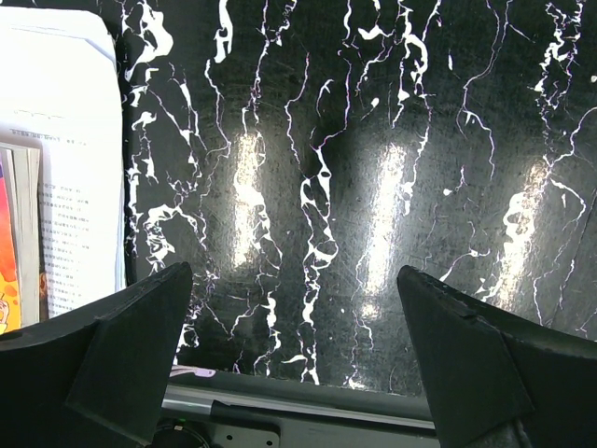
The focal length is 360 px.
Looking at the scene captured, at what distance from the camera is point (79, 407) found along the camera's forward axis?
0.073 metres

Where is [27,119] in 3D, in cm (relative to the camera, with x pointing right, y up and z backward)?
(-22.2, 8.7, -29.3)

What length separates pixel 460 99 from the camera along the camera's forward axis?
10.54 inches

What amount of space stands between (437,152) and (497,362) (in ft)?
0.746

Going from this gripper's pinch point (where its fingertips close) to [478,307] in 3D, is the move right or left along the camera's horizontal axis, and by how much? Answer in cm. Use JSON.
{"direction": "right", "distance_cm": 5.1}

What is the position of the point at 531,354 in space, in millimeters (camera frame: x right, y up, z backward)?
(44, -24, -68)

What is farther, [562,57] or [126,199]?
[126,199]

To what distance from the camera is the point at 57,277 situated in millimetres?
331

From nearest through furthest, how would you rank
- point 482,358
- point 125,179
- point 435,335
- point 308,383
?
point 482,358 < point 435,335 < point 125,179 < point 308,383

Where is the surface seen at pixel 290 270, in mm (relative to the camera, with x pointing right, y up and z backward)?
(-8, -37, -315)

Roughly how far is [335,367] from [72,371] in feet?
0.975

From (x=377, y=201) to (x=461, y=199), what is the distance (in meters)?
0.066

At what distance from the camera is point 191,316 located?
1.101 feet

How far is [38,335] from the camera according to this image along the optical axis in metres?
0.072

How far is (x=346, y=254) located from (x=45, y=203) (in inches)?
10.39

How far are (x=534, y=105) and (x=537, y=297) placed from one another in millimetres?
157

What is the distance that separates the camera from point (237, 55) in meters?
0.272

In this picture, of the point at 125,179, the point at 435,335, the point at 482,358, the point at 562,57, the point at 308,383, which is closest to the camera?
the point at 482,358

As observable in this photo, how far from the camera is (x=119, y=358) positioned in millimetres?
89

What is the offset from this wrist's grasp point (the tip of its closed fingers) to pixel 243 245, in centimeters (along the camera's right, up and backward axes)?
(-4.6, 0.3, -16.4)

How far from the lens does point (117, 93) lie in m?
0.275

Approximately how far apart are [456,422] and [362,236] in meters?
0.209

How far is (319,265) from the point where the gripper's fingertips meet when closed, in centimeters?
16.5

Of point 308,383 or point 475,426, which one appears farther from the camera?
point 308,383

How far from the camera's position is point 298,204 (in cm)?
29.9

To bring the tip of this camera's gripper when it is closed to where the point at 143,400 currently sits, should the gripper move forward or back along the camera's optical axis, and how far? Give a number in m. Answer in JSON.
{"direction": "back", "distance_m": 0.046}
